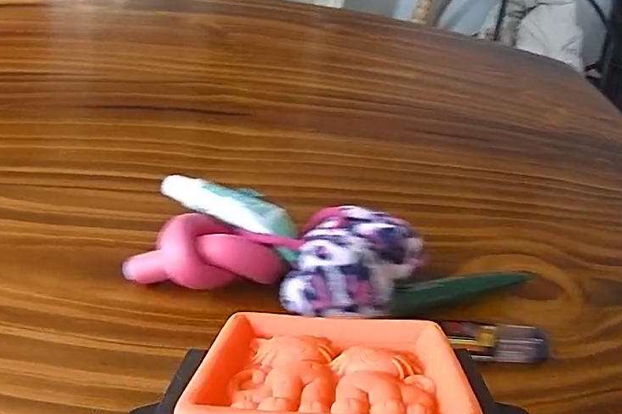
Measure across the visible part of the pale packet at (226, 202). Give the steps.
True size ≈ 7.5 cm
Edges: (167, 177), (296, 232)
Apparent size = √((296 - 167)² + (232 - 177)²) = 140 px
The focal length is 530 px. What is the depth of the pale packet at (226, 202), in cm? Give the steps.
Distance from the camera = focal length · true size / apparent size = 530 · 7.5 / 140 = 28.4 cm
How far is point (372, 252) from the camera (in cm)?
23.7
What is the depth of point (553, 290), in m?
0.34
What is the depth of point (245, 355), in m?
0.10
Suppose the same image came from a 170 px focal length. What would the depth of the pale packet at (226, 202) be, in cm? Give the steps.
Distance from the camera = focal length · true size / apparent size = 170 · 7.5 / 140 = 9.1 cm
